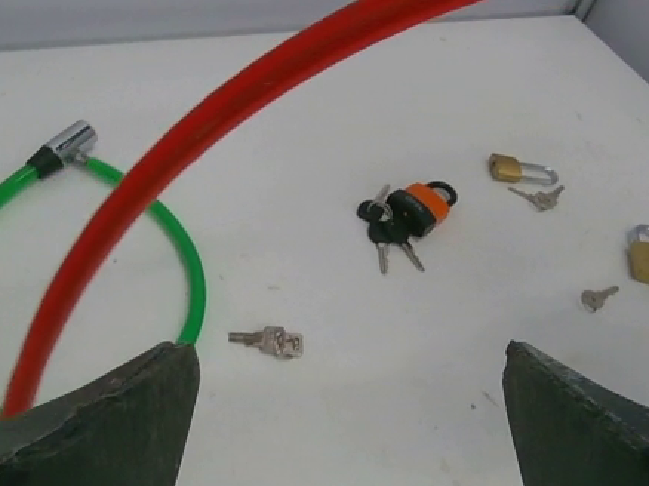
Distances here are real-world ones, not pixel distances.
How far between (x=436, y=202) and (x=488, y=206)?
0.072 meters

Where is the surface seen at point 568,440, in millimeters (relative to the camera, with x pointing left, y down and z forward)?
(-43, 35, 99)

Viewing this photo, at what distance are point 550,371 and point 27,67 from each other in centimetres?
57.5

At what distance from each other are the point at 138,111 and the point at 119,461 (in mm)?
489

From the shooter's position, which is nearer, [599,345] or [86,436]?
[86,436]

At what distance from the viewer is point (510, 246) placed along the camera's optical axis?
1.719ft

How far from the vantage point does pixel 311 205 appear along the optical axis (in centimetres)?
51.0

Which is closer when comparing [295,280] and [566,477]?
[566,477]

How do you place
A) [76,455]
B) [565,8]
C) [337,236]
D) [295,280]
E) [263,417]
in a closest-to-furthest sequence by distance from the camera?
[76,455] → [263,417] → [295,280] → [337,236] → [565,8]

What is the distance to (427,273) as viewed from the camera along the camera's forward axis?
0.484m

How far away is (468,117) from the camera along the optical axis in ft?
2.095

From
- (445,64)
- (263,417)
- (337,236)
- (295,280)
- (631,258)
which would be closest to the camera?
(263,417)

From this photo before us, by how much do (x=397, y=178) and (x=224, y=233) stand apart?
178 mm

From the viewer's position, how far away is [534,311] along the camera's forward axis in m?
0.479

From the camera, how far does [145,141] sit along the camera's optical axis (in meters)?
0.521

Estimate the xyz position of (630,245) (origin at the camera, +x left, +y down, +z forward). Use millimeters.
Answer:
(-295, 2, 547)

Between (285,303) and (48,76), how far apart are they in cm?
31.8

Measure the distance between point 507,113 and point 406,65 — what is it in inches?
5.00

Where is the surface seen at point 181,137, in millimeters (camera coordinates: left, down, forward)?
(29, -21, 121)

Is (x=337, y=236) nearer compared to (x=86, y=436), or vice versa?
(x=86, y=436)

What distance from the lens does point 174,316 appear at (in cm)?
41.4

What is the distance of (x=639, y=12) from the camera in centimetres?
80.9

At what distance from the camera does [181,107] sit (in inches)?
22.02
